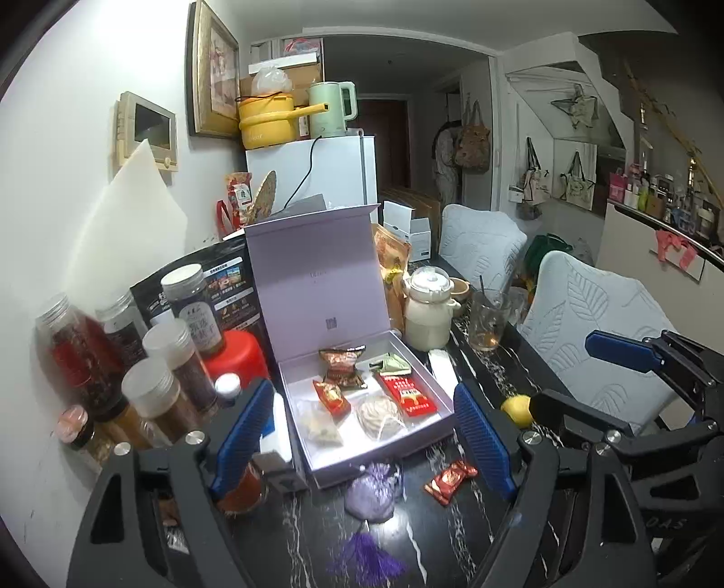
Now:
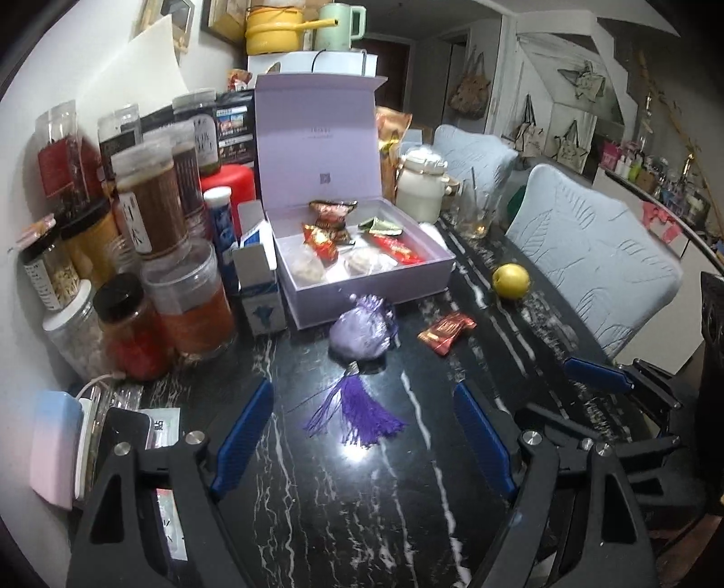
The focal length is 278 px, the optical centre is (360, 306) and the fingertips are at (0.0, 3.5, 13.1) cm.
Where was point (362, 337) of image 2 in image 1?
[371, 505]
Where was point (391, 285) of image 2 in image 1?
[398, 447]
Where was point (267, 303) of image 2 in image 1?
[288, 477]
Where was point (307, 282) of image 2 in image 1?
[322, 444]
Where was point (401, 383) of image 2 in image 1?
[406, 532]
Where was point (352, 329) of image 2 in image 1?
[362, 498]
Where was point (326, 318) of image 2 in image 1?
[342, 477]
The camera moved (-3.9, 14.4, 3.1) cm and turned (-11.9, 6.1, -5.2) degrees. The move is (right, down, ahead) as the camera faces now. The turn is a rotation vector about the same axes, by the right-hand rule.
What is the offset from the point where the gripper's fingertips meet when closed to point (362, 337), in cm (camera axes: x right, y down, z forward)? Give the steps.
In image 1: (371, 505)
Lens distortion: too large to triangulate
Depth ≈ 28.2 cm
Right of the camera = (x - centre x) · depth / focal length = (362 - 360) · 28.2 / 278 = 0.2 cm
Down from the camera = (y - centre y) · depth / focal length = (337 - 306) · 28.2 / 278 = 3.1 cm
From the fingertips = (right, down, depth) - fingertips = (0.2, 3.1, 28.2) - (0.0, 3.5, 13.1) = (0.2, -0.4, 15.1) cm
Between the fingers? no
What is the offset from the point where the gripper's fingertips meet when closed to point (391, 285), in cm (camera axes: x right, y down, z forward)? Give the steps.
In image 1: (398, 447)
Lens distortion: too large to triangulate
Depth ≈ 34.0 cm
Right of the camera = (x - centre x) · depth / focal length = (391 - 360) · 34.0 / 278 = 3.8 cm
Down from the camera = (y - centre y) · depth / focal length = (285 - 306) · 34.0 / 278 = -2.6 cm
From the fingertips = (right, down, depth) - fingertips = (3.8, -2.6, 34.0) - (0.0, 3.5, 13.1) = (3.8, -6.1, 20.9) cm
Between the fingers? no
